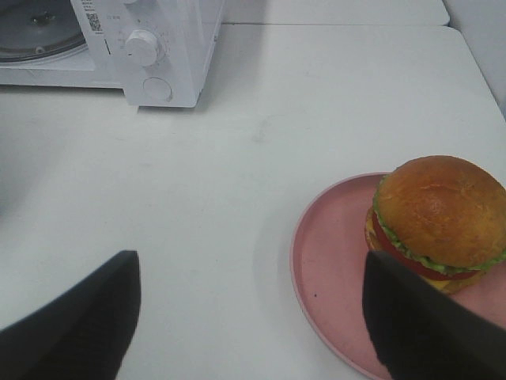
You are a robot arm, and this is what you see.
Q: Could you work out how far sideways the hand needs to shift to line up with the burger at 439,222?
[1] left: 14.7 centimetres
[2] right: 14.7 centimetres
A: 2
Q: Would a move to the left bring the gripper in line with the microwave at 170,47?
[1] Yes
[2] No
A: 1
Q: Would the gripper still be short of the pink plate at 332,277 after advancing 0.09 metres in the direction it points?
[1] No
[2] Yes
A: 2
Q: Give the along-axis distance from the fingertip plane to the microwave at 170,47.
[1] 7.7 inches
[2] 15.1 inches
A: 2
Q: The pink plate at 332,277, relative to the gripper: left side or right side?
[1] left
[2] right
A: 2
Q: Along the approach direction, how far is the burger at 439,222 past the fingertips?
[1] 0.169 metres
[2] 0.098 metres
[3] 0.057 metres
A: 1
